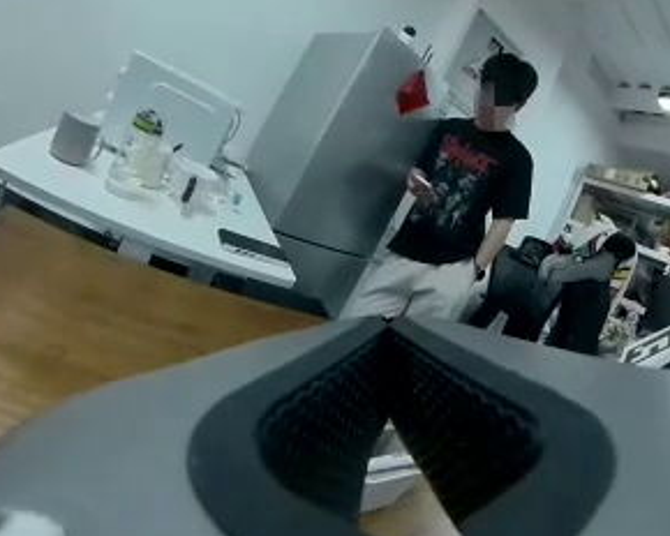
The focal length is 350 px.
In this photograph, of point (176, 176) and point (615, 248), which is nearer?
point (176, 176)

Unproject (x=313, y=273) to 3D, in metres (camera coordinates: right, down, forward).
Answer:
(-0.089, 0.025, 1.447)

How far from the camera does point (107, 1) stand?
3.670ft

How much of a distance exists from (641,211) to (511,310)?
200.8 centimetres

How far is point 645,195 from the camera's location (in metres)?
2.15

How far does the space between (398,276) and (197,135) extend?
0.85 meters

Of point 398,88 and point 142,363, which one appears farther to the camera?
point 398,88

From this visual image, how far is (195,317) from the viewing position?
51.1cm

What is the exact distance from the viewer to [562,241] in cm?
132.6

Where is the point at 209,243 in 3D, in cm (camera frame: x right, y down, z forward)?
(-24.4, -3.9, 67.6)

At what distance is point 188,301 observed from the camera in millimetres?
535

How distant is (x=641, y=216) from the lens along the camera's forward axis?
268.4 centimetres

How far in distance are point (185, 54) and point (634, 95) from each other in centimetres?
387.7

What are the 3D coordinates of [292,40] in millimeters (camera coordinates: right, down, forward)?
(-239, -1082, 1446)

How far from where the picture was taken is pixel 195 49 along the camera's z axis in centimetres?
134.4

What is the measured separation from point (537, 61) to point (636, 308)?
71.92 inches

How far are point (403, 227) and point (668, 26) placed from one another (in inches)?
99.88

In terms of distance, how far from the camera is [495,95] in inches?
42.92

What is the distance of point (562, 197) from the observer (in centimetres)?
281.3

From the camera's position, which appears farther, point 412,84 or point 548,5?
point 548,5

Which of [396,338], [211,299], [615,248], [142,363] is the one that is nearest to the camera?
[396,338]

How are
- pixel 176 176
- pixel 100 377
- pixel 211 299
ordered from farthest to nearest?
pixel 176 176 > pixel 211 299 > pixel 100 377

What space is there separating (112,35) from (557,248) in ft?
7.23
